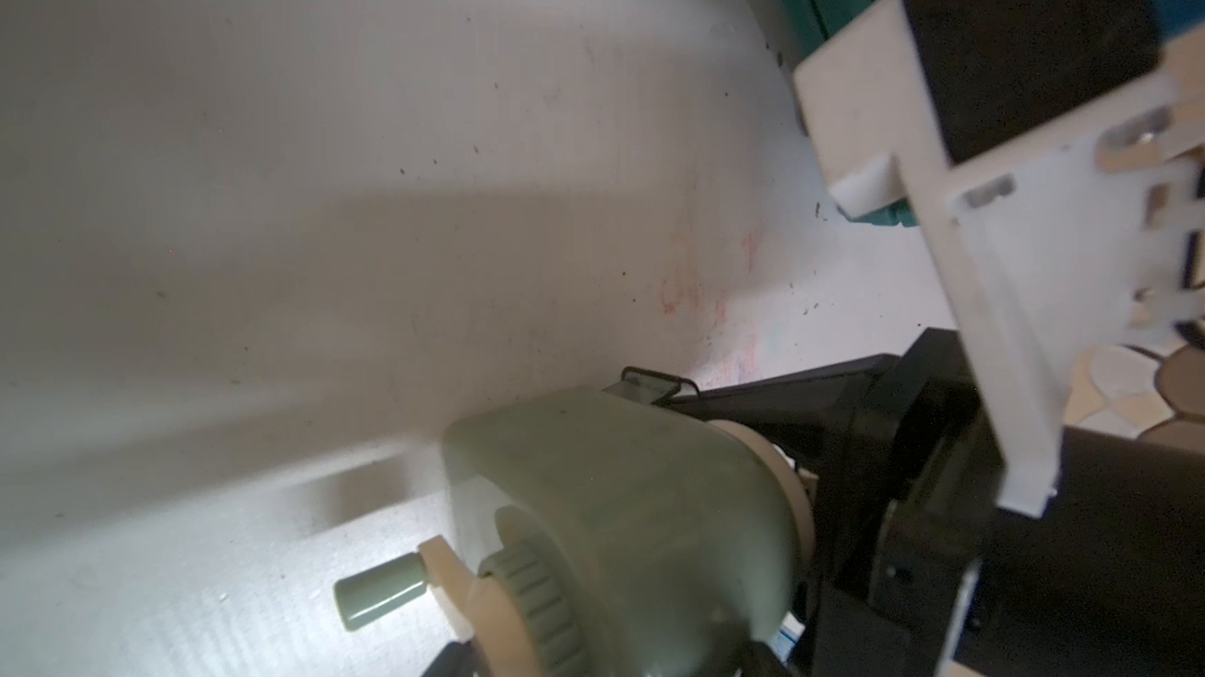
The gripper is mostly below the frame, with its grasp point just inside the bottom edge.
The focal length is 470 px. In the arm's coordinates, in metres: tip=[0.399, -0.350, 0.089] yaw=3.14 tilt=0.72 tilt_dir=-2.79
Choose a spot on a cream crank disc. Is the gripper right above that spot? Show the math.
Cream crank disc: pixel (512, 635)
Where the gripper would land: (606, 666)
Offset right in the picture ≈ -0.020 m
Offset up in the picture ≈ 0.017 m
Picture right, in the arm's axes = (cos(yaw), sin(yaw)) = (cos(3.14), sin(3.14)) = (-1.000, 0.002)
Picture up, in the arm's axes = (-sin(yaw), cos(yaw)) = (-0.002, -1.000)
Move = offset right × picture right + offset up × picture up = -0.020 × (-1.000, 0.002) + 0.017 × (-0.002, -1.000) = (0.020, -0.017) m
Target = tip + move = (0.399, -0.350) + (0.020, -0.017) = (0.419, -0.367) m
Length of the move = √(0.020² + (-0.017)²) = 0.026 m
Lined up (within 0.02 m)? 0.026 ≥ 0.02, so no
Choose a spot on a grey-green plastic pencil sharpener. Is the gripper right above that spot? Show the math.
Grey-green plastic pencil sharpener: pixel (626, 527)
Where the gripper would land: (606, 666)
Offset right in the picture ≈ 0.000 m
Offset up in the picture ≈ 0.031 m
Picture right, in the arm's axes = (cos(yaw), sin(yaw)) = (cos(3.14), sin(3.14)) = (-1.000, 0.002)
Picture up, in the arm's axes = (-sin(yaw), cos(yaw)) = (-0.002, -1.000)
Move = offset right × picture right + offset up × picture up = 0.000 × (-1.000, 0.002) + 0.031 × (-0.002, -1.000) = (0.000, -0.031) m
Target = tip + move = (0.399, -0.350) + (0.000, -0.031) = (0.399, -0.381) m
Length of the move = √(0.000² + (-0.031)²) = 0.031 m
Lined up (within 0.02 m)? 0.031 ≥ 0.02, so no
